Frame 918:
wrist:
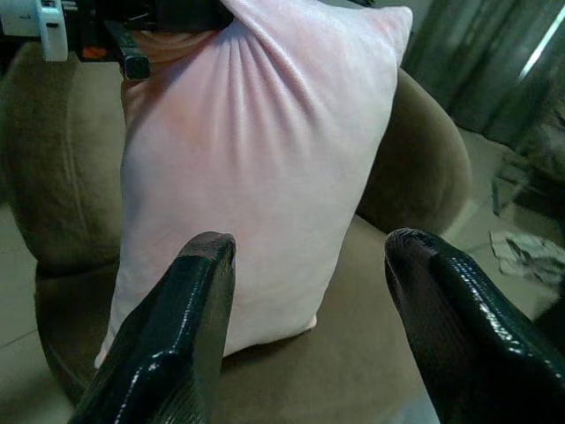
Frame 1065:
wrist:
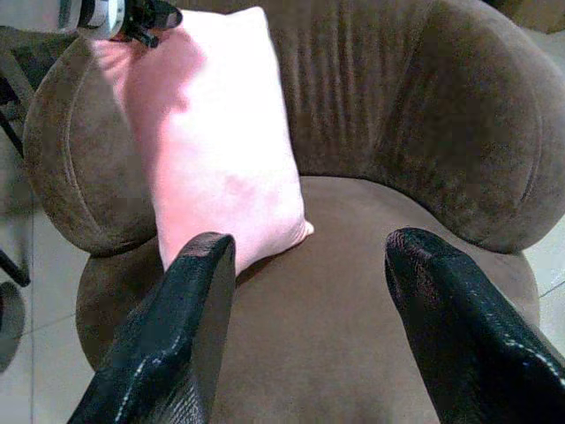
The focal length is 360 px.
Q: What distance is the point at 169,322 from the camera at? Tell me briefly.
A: The depth is 6.1 cm.
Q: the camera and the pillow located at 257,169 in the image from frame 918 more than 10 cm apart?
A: yes
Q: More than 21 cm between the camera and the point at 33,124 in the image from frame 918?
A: yes
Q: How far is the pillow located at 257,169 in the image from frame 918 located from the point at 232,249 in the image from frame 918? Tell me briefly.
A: Just about 19.6 cm.
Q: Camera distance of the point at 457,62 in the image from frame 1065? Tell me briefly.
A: About 57.8 cm.
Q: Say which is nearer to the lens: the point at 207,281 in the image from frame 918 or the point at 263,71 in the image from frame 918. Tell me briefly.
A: Closer: the point at 207,281 in the image from frame 918
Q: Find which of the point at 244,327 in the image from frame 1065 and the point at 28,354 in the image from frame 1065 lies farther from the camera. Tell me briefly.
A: That's the point at 28,354 in the image from frame 1065.
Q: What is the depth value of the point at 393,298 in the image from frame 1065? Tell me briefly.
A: 9.9 cm, roughly.
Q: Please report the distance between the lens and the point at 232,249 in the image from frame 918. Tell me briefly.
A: Roughly 9.9 cm.
